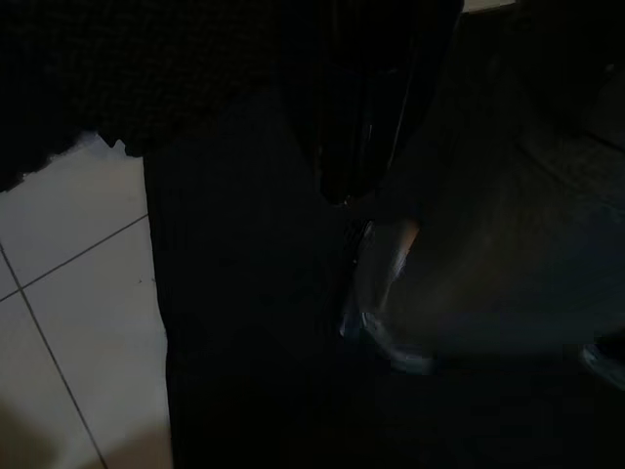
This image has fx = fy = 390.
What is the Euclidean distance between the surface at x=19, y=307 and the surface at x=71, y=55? 40.7 cm.
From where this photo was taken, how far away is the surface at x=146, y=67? 59.1 cm.
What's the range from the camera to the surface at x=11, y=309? 62.0 cm.
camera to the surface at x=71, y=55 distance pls 52.9 cm.
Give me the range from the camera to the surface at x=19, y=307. 62.1 cm.
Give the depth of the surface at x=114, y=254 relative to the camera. 64.6 cm.
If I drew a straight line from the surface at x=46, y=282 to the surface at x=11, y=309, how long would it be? 6.6 cm.
